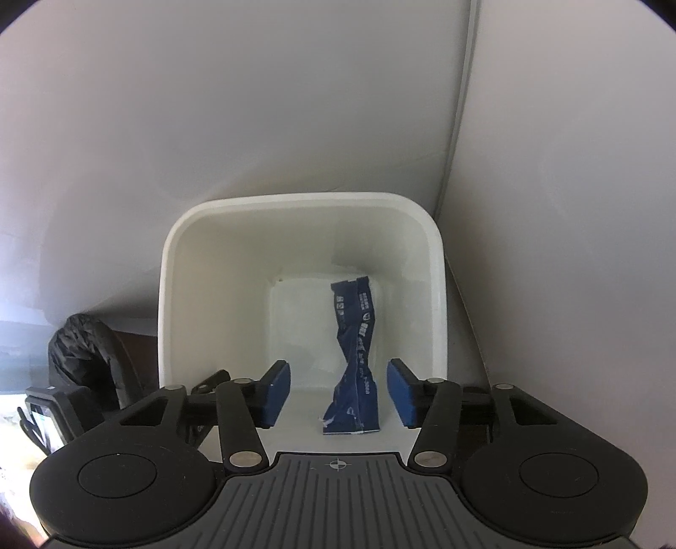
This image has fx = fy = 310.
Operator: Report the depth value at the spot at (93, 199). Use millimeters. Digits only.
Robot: 166
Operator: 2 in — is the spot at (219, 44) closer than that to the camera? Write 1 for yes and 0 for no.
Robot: 0
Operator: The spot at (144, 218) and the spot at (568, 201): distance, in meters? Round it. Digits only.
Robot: 0.29
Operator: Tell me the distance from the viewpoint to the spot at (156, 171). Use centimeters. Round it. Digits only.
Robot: 17
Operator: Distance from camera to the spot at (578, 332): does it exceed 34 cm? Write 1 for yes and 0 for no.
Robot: 0
